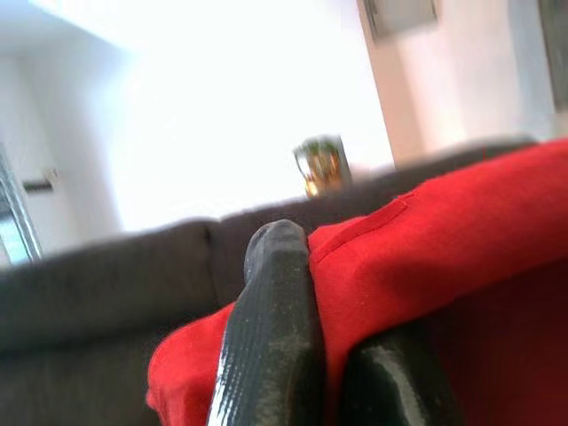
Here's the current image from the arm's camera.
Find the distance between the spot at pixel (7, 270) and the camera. 79.9 cm
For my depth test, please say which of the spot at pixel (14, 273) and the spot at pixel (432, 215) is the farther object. the spot at pixel (14, 273)
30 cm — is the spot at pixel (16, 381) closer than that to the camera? nope
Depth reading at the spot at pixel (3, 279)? 78.8 cm
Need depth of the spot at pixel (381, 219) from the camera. 6.6 cm
